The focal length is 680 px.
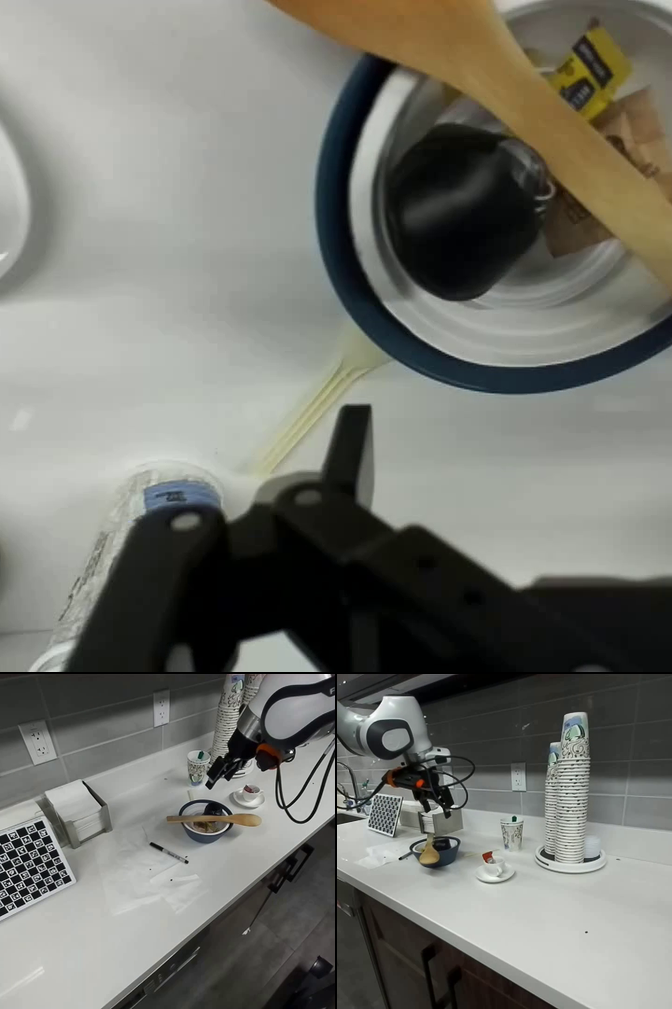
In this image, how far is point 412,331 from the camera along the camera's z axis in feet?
0.90

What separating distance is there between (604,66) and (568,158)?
1.85 inches

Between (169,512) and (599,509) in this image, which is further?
(599,509)

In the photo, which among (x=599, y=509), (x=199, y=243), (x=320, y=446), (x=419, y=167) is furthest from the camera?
(x=599, y=509)

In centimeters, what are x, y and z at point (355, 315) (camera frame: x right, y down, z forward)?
(0.8, -0.8, 26.4)

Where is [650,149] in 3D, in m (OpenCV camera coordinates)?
(0.122, -0.073, 0.253)

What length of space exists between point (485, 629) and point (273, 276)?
0.26 m

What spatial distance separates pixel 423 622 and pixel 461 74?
16.7 centimetres

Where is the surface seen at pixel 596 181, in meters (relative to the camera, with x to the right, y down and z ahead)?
(0.089, -0.053, 0.225)

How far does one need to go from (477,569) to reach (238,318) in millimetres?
263

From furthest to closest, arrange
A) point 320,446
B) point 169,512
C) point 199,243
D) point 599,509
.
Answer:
1. point 599,509
2. point 320,446
3. point 199,243
4. point 169,512

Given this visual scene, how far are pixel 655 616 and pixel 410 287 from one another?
194mm

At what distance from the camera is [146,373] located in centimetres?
36.1

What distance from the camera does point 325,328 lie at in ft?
1.14

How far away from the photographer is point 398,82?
21.0 cm

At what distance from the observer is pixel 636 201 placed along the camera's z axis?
22.9cm

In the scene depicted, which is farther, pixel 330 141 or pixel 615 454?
pixel 615 454

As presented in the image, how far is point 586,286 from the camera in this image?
28.6 cm

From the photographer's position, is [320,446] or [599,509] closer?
[320,446]

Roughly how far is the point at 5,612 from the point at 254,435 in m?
0.23

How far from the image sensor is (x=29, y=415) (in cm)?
37.7

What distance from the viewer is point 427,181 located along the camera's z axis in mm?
228

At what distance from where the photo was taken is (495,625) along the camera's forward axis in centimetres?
7.7
